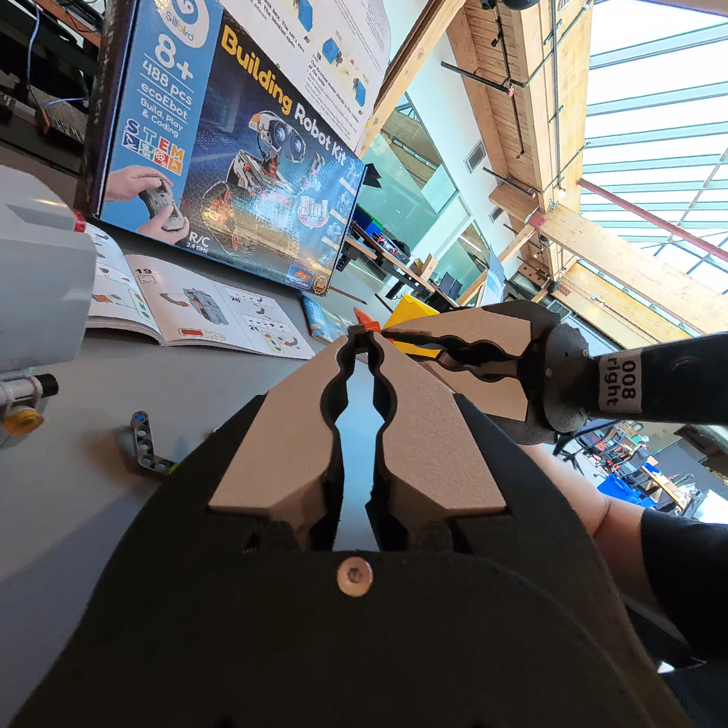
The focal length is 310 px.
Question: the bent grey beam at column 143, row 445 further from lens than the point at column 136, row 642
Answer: yes

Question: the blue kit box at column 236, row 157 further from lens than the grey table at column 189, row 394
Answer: yes

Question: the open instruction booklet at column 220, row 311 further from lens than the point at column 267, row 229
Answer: no

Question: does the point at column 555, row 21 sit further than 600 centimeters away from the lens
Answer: no

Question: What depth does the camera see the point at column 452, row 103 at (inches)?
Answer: approximately 185.5 inches

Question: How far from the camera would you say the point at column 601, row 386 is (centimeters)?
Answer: approximately 20.8 centimeters

